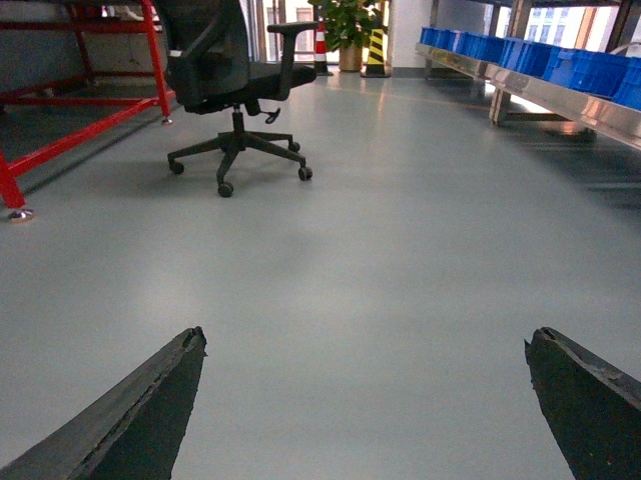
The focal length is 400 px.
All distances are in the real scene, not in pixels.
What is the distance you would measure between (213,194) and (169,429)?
161.1cm

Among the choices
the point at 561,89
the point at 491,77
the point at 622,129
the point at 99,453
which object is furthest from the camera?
the point at 491,77

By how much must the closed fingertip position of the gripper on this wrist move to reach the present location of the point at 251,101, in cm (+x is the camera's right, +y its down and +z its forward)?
(-34.1, -67.0, 165.5)

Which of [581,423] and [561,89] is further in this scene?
[561,89]

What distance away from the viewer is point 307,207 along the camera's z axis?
1.517m

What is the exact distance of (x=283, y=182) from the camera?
1.740m

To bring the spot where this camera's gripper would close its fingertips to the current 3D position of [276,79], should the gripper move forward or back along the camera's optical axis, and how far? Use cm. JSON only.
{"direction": "forward", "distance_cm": 146.0}

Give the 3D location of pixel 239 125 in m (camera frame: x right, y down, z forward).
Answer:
(-0.390, -0.549, 1.783)

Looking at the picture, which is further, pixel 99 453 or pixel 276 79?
pixel 276 79

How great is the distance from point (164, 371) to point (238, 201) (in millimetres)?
1525

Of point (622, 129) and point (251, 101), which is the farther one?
point (251, 101)

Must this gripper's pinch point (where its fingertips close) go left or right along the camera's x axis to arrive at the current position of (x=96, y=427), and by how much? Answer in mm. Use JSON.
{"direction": "left", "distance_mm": 48}

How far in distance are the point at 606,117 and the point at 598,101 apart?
0.084 meters

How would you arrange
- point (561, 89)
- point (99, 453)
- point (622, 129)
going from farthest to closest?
point (561, 89), point (622, 129), point (99, 453)

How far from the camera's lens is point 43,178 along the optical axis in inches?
69.38

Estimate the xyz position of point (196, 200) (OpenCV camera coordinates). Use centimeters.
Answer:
(-51.1, -18.8, 156.7)

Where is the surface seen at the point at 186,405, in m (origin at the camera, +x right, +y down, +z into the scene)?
(-0.032, 0.036, 0.091)

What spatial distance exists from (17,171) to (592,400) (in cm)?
189.1

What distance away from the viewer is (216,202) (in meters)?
1.559

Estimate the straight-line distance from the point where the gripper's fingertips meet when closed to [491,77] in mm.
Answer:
2625

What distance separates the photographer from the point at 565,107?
162.2 centimetres

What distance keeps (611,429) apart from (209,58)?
164.8 centimetres

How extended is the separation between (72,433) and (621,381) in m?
0.100

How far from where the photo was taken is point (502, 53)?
7.461ft

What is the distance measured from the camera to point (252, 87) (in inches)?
59.79

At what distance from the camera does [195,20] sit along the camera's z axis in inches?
56.76

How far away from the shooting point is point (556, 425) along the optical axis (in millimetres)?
89
